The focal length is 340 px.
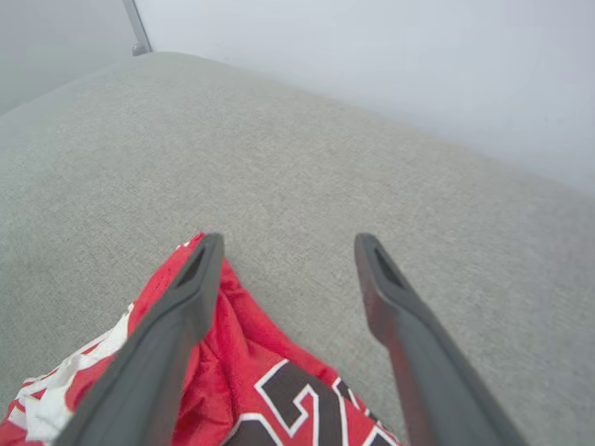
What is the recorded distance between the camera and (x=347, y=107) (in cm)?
45.0

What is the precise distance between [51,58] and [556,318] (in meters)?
1.145

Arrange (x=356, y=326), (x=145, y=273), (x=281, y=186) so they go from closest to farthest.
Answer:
(x=356, y=326) < (x=145, y=273) < (x=281, y=186)

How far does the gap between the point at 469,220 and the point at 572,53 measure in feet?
0.951

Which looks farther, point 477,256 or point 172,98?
point 172,98

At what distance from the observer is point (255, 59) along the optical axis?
74.3 centimetres

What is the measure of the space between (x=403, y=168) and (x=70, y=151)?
392 millimetres

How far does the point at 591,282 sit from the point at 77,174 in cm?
48.8

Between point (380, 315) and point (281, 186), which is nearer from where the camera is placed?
point (380, 315)

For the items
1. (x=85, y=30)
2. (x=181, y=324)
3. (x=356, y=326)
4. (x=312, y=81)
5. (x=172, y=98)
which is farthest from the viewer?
(x=85, y=30)

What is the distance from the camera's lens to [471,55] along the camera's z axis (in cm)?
46.3

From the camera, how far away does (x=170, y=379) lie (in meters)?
0.067

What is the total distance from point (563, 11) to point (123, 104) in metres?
0.571

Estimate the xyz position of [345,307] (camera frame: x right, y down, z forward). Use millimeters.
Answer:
(34, 59, 235)

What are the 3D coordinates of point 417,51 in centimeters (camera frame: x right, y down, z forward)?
(18.3, -26.2, 50.8)

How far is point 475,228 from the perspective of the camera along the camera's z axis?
11.02 inches

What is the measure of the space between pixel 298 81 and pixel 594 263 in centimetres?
59.3

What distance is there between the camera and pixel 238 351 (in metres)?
0.180

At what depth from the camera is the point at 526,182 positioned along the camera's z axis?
0.327 metres

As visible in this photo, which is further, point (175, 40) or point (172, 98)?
point (175, 40)

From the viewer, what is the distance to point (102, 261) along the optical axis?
279 millimetres

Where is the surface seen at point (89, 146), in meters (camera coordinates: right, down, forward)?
(-0.257, -0.094, 0.396)

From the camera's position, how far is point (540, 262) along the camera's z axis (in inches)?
10.04
